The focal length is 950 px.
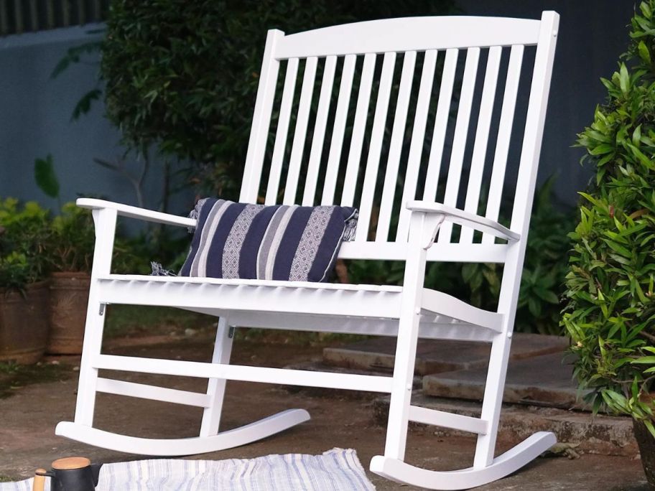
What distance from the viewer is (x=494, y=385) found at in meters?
2.17

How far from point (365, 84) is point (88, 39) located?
3.45m

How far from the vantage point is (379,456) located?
6.00 feet

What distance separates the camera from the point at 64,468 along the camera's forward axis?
1623 millimetres

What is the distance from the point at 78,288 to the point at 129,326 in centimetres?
80

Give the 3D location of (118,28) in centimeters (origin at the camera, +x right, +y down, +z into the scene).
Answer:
(-93, -96, 421)

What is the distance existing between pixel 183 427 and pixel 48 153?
3361 mm

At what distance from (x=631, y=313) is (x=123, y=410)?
1852 millimetres

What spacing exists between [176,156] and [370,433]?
3.02m

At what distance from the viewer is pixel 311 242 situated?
2326 mm

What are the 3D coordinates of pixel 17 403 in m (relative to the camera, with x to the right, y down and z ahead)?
(-1.04, 0.53, 3.18)

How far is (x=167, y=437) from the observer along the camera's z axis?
2.70 m

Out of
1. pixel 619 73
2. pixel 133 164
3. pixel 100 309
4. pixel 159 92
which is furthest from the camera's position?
pixel 133 164

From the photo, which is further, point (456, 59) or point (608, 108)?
point (456, 59)

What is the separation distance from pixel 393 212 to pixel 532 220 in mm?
645

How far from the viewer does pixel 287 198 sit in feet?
8.69

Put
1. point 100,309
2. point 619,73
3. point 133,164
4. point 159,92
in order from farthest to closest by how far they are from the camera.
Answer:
point 133,164
point 159,92
point 100,309
point 619,73

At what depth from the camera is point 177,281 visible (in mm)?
2105

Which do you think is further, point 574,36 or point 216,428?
point 574,36

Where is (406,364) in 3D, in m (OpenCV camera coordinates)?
(0.16, 0.24, 1.89)

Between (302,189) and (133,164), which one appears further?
(133,164)

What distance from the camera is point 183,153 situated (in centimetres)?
441

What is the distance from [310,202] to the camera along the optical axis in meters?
2.59
